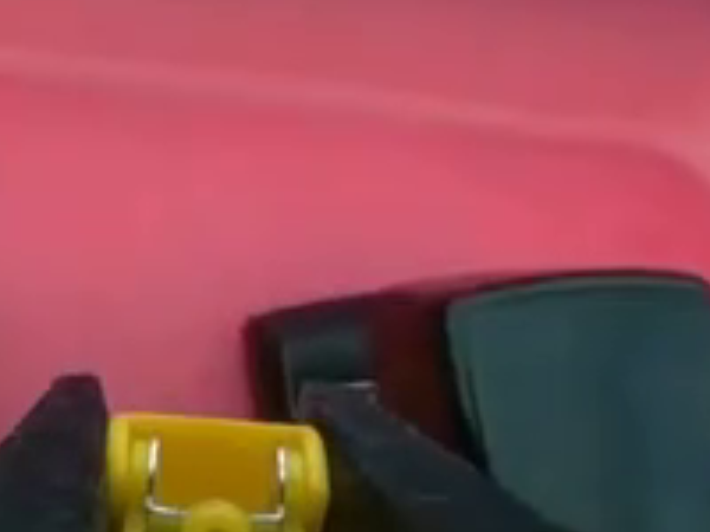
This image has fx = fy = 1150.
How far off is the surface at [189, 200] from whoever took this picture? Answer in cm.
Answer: Approximately 16.9cm
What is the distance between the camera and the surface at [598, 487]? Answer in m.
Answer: Approximately 0.123m
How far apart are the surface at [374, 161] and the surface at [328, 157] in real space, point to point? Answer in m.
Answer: Approximately 0.007m
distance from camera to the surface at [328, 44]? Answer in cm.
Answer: Approximately 16.8cm
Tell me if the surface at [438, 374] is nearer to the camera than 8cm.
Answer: No
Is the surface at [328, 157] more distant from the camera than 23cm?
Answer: No
